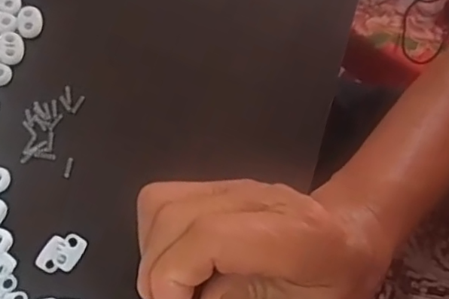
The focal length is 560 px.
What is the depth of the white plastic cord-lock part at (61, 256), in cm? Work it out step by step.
Edges: (75, 233), (47, 273)
Actual span ≈ 2.6 cm
Apparent span = √((75 - 47)² + (273 - 233)²) = 49 px
Distance from the camera = focal length · actual span / apparent span = 560 · 2.6 / 49 = 29.7 cm
